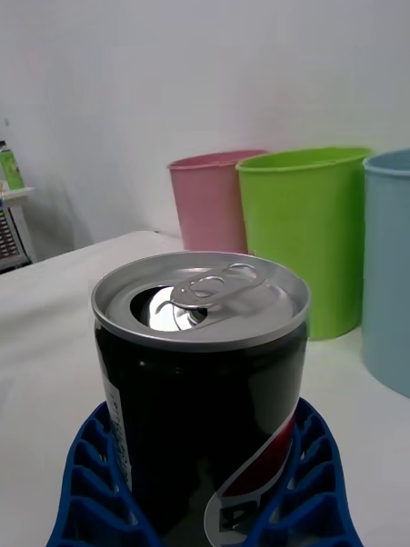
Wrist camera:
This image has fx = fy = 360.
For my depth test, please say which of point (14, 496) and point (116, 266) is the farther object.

Point (116, 266)

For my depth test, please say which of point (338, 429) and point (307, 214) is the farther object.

Point (307, 214)

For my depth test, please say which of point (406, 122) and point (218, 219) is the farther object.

Point (218, 219)

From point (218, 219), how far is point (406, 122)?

0.265 metres

